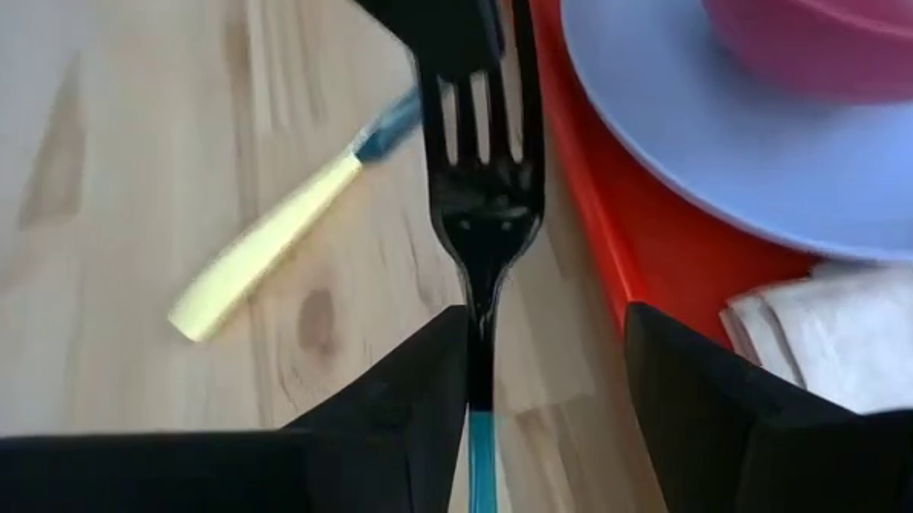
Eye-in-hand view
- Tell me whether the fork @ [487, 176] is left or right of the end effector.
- left
